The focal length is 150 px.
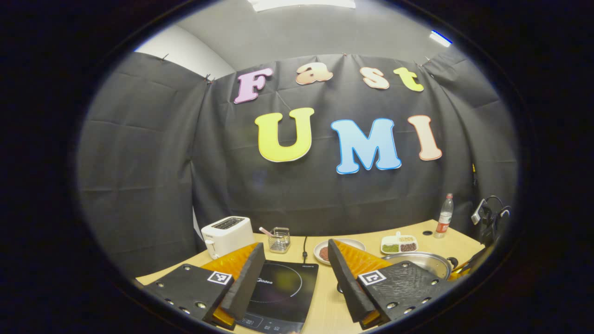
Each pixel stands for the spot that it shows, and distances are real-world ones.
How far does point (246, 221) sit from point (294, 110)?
2.342ft

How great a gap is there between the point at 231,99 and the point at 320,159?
31.34 inches

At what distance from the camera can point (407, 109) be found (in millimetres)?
668

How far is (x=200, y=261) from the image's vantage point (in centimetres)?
40.9

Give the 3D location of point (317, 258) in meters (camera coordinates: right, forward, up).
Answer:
(0.081, 0.471, -0.381)

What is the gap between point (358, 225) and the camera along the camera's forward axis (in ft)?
2.297

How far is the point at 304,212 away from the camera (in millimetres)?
758

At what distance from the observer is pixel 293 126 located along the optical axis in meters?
0.798

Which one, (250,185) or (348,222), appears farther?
(250,185)

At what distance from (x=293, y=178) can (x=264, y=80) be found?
814 millimetres

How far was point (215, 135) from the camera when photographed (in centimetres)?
88.3

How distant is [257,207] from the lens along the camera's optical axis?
804 mm

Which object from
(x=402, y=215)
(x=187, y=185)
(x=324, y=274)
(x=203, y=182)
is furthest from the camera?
(x=203, y=182)

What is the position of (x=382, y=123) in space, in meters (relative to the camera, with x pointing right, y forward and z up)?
(0.489, 0.701, 0.305)

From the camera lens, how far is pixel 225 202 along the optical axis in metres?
0.845

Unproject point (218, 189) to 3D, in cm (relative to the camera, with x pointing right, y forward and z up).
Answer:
(-49.9, 85.6, -13.9)

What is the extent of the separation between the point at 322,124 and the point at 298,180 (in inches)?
14.58

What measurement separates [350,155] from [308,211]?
0.399m

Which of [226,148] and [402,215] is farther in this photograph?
[226,148]

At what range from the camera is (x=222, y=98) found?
2.986 ft

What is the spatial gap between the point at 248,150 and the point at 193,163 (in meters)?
0.485

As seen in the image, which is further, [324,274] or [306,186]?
[306,186]

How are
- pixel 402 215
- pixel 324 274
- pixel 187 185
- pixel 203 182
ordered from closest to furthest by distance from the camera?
pixel 324 274, pixel 402 215, pixel 187 185, pixel 203 182
